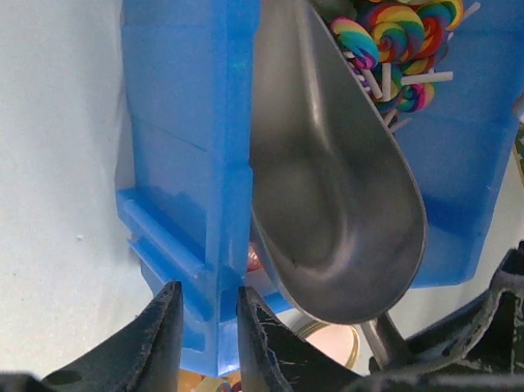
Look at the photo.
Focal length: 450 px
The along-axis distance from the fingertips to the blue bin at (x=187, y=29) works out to 6.1 cm.
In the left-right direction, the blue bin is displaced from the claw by 0.6 cm to the left.
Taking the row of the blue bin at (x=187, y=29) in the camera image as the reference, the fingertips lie below it.
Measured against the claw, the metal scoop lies right.
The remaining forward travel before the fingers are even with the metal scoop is 7.0 cm.
